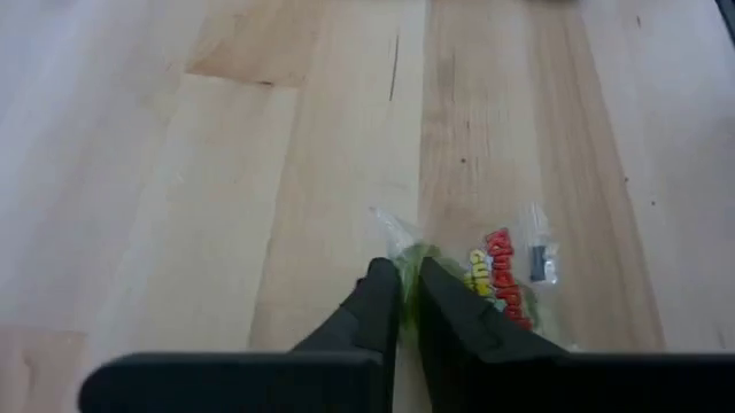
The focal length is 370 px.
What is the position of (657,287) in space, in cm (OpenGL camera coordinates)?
(8.8, -2.4, -11.3)

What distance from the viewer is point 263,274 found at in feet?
0.346

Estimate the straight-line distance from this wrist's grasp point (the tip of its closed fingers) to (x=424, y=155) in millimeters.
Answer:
40

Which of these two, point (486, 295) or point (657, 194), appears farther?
point (657, 194)

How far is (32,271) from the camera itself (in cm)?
10.1

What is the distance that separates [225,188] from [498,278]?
8.6 centimetres

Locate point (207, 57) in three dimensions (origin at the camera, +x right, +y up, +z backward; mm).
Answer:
(-58, 54, -132)

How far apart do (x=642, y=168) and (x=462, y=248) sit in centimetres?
7.4

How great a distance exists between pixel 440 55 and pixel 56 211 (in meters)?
0.136

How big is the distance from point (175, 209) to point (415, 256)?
0.239ft

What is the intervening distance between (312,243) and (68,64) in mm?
107

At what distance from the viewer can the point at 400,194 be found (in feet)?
0.386

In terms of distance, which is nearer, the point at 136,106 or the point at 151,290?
the point at 151,290

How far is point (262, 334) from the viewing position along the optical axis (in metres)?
0.100

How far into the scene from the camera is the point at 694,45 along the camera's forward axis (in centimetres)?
15.3

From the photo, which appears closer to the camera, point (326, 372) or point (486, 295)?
point (326, 372)

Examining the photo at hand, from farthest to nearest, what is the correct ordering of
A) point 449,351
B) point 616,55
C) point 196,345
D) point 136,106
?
point 616,55
point 136,106
point 196,345
point 449,351

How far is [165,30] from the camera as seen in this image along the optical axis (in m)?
0.135

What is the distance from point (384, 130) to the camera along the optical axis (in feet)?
0.414

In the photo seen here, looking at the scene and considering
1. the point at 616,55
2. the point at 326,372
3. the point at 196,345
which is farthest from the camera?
the point at 616,55

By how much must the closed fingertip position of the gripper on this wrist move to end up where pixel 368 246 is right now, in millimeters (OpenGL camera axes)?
(-11, 8, -1)

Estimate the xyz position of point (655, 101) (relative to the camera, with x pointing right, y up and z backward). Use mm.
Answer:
(108, 41, -140)

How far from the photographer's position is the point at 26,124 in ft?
0.384

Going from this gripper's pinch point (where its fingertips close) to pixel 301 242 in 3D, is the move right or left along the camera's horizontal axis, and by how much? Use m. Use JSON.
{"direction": "left", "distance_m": 0.031}

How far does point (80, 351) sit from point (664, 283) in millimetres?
167

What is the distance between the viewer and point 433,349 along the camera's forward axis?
7.8 centimetres

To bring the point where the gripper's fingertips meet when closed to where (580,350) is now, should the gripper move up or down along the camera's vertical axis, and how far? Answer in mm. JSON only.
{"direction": "down", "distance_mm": 20}
